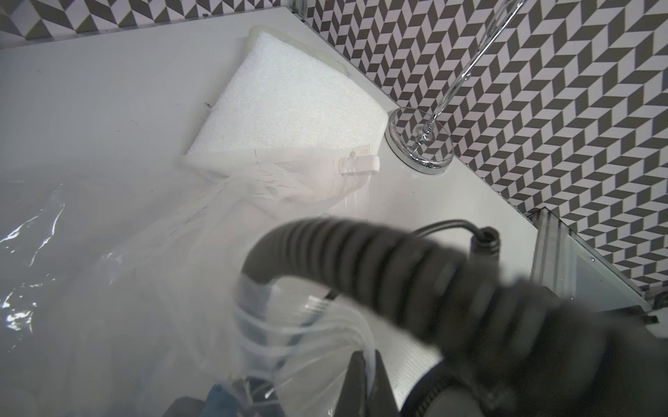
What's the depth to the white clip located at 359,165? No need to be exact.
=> About 32 cm from the camera.
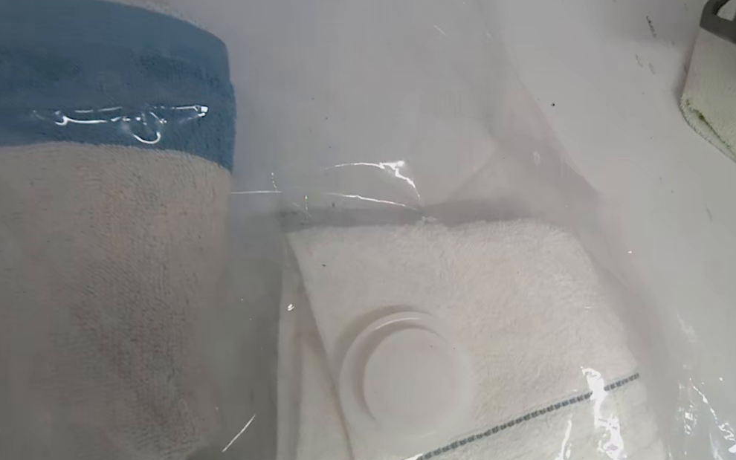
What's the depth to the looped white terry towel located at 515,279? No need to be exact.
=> About 23 cm from the camera.
